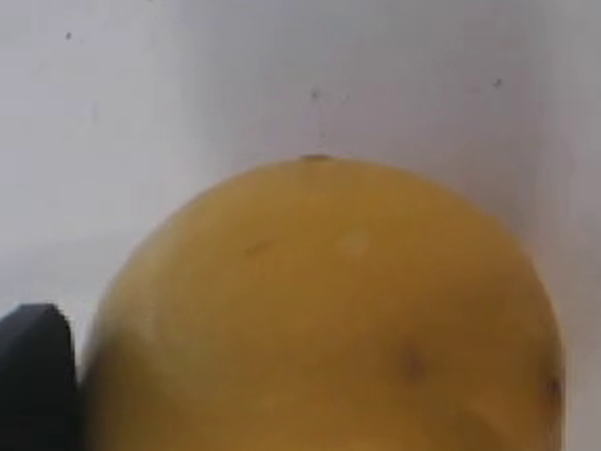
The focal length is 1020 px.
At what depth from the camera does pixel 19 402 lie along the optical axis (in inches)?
4.09

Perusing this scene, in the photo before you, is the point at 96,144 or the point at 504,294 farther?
the point at 96,144

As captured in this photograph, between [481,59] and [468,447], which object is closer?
[468,447]

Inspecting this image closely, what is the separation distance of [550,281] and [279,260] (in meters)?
0.054

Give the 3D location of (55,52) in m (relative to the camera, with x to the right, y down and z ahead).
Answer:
(-0.043, -0.030, 0.180)

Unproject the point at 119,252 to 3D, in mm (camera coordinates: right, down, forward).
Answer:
(-31, 4, 179)

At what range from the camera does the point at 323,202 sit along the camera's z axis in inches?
4.38

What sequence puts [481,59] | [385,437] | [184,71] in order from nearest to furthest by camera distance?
1. [385,437]
2. [481,59]
3. [184,71]

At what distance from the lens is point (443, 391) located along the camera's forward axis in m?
0.103

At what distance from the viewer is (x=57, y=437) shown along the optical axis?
115 millimetres

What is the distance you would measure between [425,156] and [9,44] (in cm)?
8.1

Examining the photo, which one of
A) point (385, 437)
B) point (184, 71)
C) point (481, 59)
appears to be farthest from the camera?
point (184, 71)

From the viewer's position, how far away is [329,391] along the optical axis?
0.103 metres

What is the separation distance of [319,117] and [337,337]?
2.43 inches

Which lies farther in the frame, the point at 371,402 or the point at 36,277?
the point at 36,277

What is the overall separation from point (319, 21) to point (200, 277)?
0.061 m

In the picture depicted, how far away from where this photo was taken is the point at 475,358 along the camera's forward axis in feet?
0.343

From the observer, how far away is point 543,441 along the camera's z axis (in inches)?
4.34

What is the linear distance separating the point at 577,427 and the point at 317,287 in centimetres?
6.0

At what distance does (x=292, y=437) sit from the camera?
0.104m

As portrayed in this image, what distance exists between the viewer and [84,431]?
0.119 m

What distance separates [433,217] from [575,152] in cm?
4.0

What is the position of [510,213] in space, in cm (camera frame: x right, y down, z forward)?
(3.0, -0.2, 14.7)
